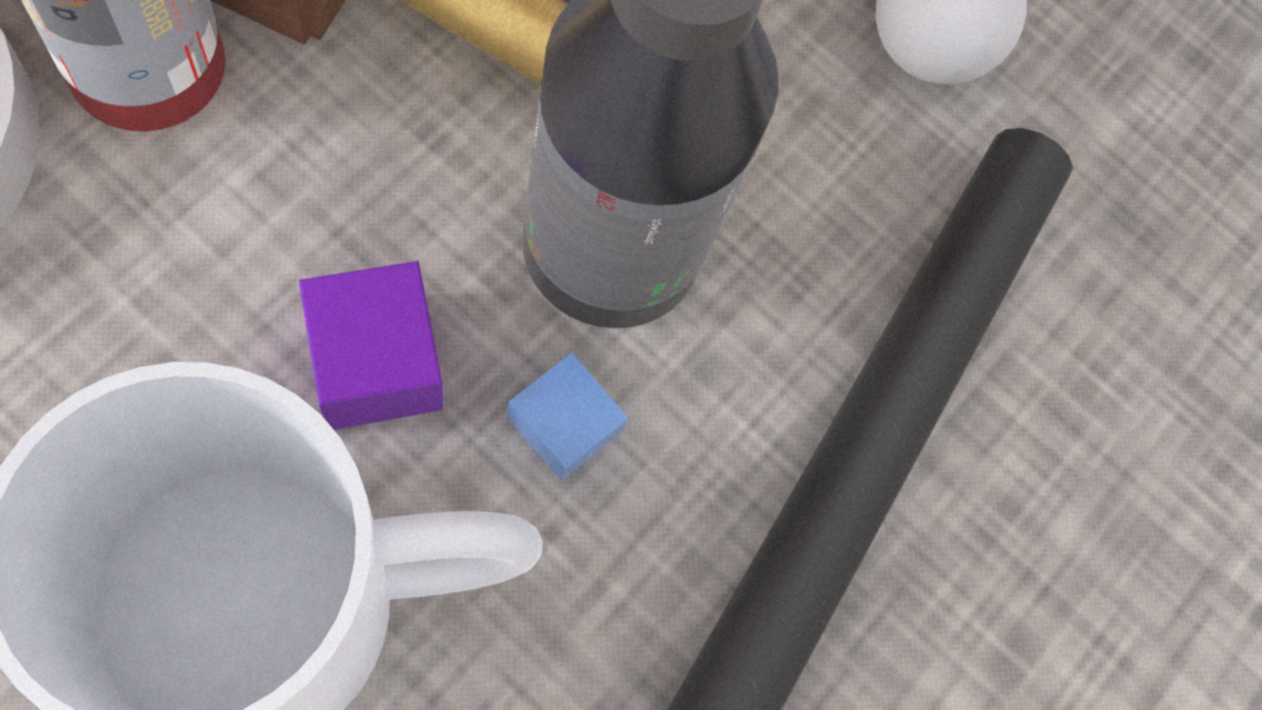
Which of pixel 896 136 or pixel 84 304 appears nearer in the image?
pixel 84 304

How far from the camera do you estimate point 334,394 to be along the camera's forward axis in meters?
0.336

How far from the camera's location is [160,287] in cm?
36.7

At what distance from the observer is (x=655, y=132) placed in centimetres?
27.9

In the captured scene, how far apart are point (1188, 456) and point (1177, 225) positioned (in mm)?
73

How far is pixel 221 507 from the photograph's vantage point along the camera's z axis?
34.6 centimetres

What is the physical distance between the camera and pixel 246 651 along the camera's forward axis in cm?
33.6

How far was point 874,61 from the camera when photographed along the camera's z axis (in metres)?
0.418

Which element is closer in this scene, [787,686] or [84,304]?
[787,686]

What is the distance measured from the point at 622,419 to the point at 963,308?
3.87 inches

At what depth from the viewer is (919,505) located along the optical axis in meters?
0.375

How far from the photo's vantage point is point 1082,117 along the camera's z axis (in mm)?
422

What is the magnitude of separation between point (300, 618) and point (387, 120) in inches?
5.70

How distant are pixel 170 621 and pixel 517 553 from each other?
0.103 m

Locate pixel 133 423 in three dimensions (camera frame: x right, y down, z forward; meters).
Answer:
(-0.108, 0.015, 0.291)

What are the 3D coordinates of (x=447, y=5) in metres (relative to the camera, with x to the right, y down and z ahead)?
(-0.052, -0.100, 0.383)

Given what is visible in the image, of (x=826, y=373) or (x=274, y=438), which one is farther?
(x=826, y=373)

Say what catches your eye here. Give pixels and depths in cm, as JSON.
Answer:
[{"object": "block", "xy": [371, 345], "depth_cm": 34.2}]
